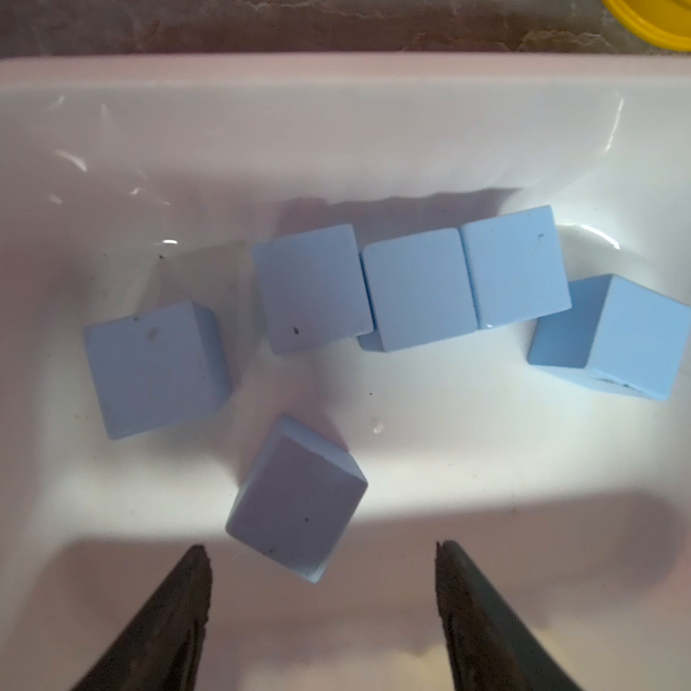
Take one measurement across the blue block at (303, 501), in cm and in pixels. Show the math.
True size ~ 3.1 cm
Edges: (249, 471), (347, 526)
Size in the image = sqrt((347 - 249)**2 + (526 - 471)**2) = 112 px
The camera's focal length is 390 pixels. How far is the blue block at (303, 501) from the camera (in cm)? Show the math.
Distance = focal length * true size / size in the image = 390 * 3.1 / 112 = 10.8 cm
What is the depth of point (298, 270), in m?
0.109
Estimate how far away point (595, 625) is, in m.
0.138
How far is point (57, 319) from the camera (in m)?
0.127
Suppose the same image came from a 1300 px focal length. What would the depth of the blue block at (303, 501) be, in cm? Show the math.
Distance = focal length * true size / size in the image = 1300 * 3.1 / 112 = 36.0 cm
